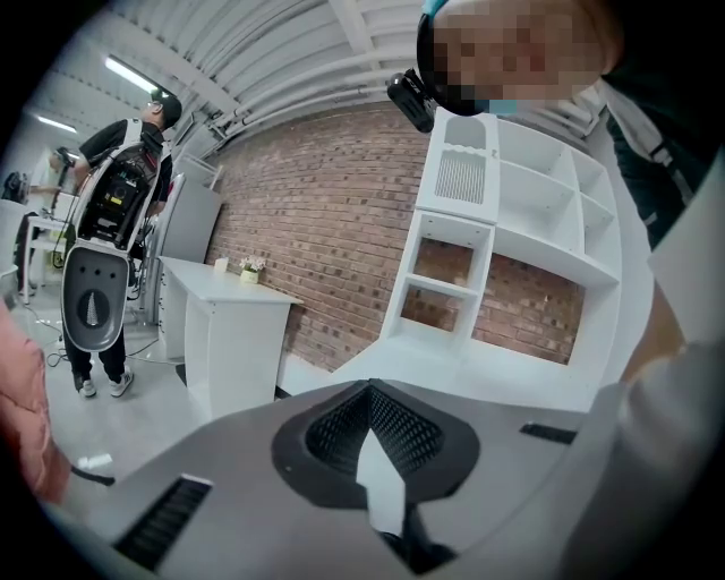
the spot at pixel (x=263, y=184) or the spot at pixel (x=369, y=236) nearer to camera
spot at pixel (x=369, y=236)
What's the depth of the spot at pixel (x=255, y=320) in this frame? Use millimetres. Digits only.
737
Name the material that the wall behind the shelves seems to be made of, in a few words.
Brownish-red brick
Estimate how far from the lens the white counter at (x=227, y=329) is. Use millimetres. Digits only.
597
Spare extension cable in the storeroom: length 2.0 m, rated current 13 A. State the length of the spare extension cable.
The spare extension cable is 2.0 m long.
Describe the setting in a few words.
Indoor workspace with white furniture
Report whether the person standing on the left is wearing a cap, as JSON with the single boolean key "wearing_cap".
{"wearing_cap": true}
